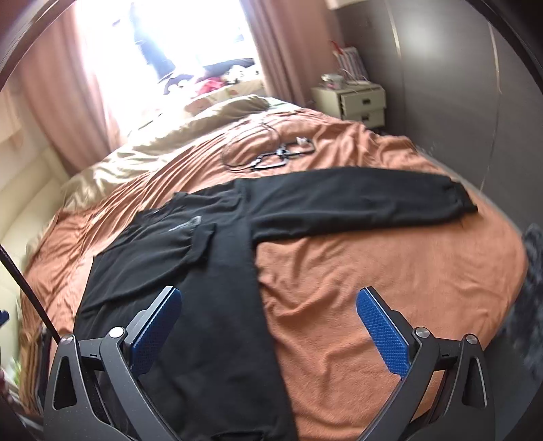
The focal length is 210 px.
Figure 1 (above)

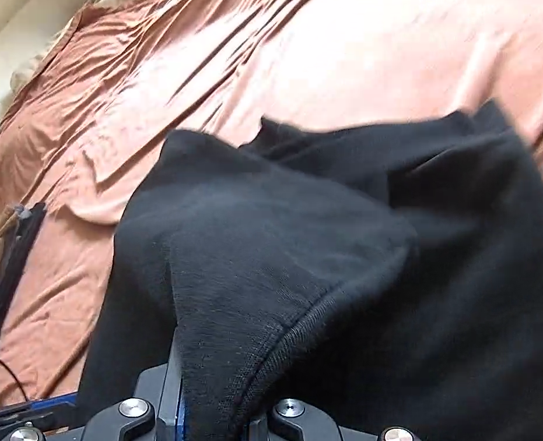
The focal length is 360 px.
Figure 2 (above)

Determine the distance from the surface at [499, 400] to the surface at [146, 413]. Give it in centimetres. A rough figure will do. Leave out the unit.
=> 14
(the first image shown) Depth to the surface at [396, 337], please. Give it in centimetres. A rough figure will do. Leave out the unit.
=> 7
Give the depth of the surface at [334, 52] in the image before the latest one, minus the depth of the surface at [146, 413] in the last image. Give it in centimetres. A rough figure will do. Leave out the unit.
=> 113
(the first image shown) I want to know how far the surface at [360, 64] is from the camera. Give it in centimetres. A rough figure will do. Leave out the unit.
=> 120
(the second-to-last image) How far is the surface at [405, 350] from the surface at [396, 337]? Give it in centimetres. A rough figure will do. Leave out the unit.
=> 1
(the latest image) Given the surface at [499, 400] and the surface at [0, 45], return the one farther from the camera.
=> surface at [0, 45]
